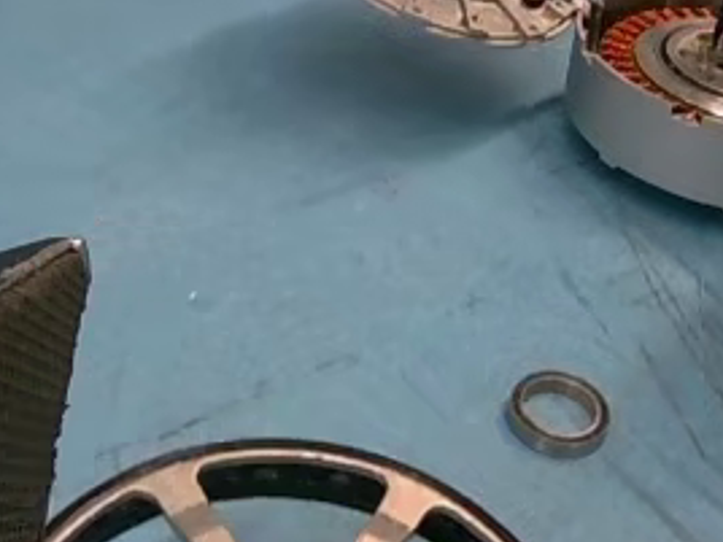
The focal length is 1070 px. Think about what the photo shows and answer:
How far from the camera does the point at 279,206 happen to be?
266 millimetres

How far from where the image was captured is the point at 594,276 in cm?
25.6

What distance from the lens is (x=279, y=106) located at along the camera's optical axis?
0.302 meters

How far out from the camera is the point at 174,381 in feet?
0.719

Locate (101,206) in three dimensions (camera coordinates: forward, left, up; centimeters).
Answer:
(26.0, 6.4, 1.6)

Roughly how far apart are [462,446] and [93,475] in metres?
0.071

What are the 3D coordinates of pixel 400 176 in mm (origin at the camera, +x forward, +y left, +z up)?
(280, -10, 25)

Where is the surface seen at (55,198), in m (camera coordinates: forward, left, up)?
(0.261, 0.076, 0.018)

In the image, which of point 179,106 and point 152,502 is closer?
point 152,502

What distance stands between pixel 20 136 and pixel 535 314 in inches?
5.62

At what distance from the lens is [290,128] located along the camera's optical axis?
294 mm

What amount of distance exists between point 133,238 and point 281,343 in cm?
4.9

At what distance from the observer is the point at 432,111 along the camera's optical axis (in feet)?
1.007

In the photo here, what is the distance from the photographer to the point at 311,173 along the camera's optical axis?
0.278m

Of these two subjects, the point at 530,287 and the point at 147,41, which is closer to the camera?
the point at 530,287

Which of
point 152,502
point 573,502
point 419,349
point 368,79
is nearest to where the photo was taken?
point 152,502

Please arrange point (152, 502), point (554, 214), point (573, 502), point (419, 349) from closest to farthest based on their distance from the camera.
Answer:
point (152, 502) < point (573, 502) < point (419, 349) < point (554, 214)

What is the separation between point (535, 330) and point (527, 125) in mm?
87

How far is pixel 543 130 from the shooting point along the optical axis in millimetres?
305

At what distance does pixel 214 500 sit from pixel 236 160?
11.9 centimetres

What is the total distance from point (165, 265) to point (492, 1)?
121mm

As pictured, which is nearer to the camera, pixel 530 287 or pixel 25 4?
pixel 530 287

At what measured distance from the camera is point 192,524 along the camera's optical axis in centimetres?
16.1
